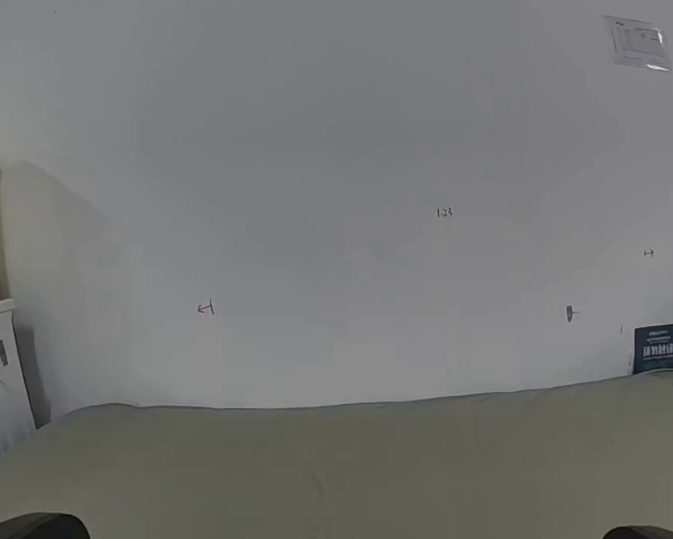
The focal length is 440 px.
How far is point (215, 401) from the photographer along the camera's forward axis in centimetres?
116.4

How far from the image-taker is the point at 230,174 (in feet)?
3.715

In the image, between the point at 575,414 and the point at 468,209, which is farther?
the point at 468,209

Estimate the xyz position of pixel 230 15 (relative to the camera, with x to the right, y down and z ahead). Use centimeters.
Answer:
(-29.9, -72.7, 111.0)

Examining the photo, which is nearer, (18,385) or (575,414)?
(575,414)

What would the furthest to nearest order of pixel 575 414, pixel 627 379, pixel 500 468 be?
1. pixel 627 379
2. pixel 575 414
3. pixel 500 468

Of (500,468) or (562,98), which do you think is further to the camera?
(562,98)

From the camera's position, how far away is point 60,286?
118.2 centimetres

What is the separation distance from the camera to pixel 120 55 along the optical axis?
1.136 m

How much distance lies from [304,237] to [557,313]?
2.308ft

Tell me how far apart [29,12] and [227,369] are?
1421mm

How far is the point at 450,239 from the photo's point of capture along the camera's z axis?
1.103m

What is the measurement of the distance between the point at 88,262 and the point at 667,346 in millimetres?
1742

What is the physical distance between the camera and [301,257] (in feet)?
3.706

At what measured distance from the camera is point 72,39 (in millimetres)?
1143

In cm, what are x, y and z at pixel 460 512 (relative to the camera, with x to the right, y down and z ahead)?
(18.0, 34.8, 55.4)

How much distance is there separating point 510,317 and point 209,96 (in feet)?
3.279

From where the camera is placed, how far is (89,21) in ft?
3.728

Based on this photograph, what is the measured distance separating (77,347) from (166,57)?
896 millimetres

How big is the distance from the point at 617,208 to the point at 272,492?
1.121m

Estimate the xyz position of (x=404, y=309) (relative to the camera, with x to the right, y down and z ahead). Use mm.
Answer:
(174, 101, 1118)

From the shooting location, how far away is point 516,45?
41.91 inches

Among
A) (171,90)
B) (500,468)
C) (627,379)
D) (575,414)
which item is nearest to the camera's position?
(500,468)
